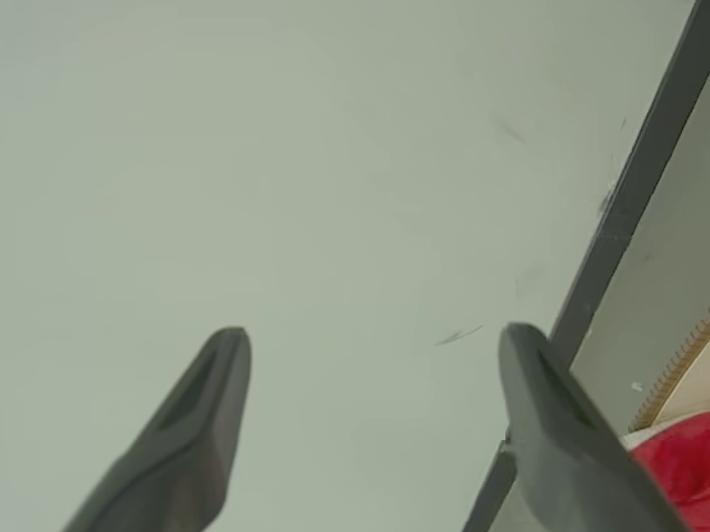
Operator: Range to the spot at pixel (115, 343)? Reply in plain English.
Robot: The spot at pixel (115, 343) has a depth from the camera of 66.6 centimeters.
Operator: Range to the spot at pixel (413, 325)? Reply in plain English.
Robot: The spot at pixel (413, 325) has a depth from the camera of 72.8 centimeters.
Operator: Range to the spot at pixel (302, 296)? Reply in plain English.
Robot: The spot at pixel (302, 296) has a depth from the camera of 67.3 centimeters.
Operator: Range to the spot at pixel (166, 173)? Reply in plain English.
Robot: The spot at pixel (166, 173) has a depth from the camera of 56.6 centimeters.
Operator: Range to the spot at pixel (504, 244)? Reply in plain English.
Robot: The spot at pixel (504, 244) has a depth from the camera of 68.1 centimeters.
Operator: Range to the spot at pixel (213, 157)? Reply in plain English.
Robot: The spot at pixel (213, 157) has a depth from the camera of 56.4 centimeters.
